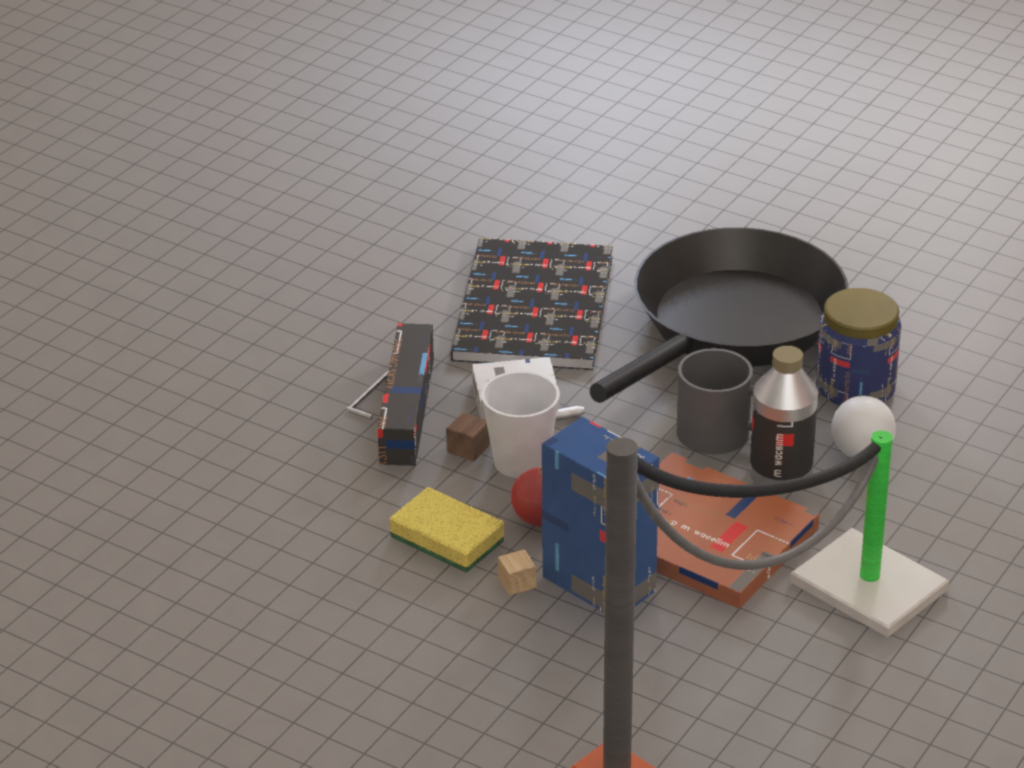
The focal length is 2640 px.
How far into the scene is the cup located at (519,419), counting from the camera? Answer in a sentence.
The cup located at (519,419) has a depth from the camera of 2.69 metres.
how far apart the book located at (533,303) and pixel (71,513)
Answer in a sentence.
distance from the book located at (533,303) to pixel (71,513) is roughly 0.59 metres
Give the depth of the box located at (406,395) relative to the camera. Answer in a sentence.
Looking through the camera, the box located at (406,395) is about 2.79 metres away.
From where this photo was taken, how far away is the book located at (533,303)? Answer in a sentence.
The book located at (533,303) lies at roughly 2.99 metres from the camera.
